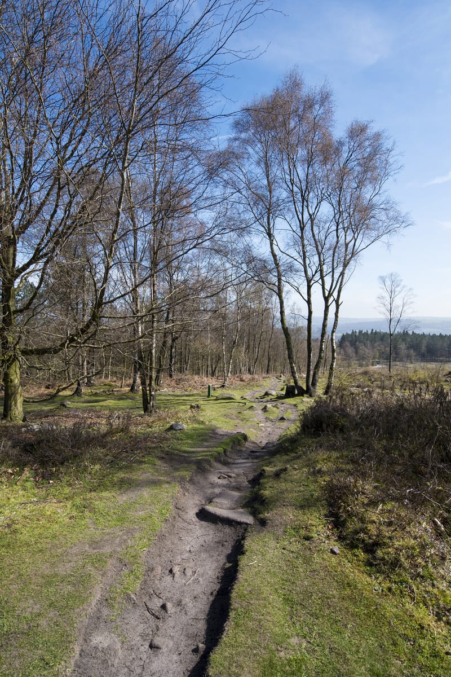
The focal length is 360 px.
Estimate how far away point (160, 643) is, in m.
2.938
